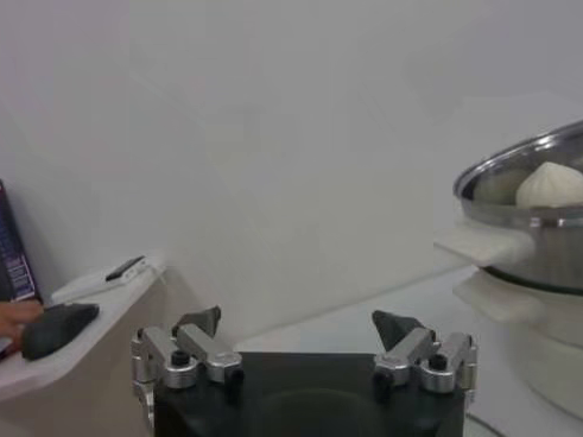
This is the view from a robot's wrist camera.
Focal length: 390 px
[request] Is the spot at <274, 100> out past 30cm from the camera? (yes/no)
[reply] yes
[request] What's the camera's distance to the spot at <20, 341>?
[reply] 45.7cm
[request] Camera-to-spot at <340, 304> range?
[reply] 74.7cm
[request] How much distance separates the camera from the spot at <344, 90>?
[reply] 66.1cm
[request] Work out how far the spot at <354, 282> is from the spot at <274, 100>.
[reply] 36.0cm
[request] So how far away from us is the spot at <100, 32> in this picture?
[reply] 65.5cm
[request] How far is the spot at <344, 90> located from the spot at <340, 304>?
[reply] 38.8cm
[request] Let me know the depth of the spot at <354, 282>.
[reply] 73.8cm
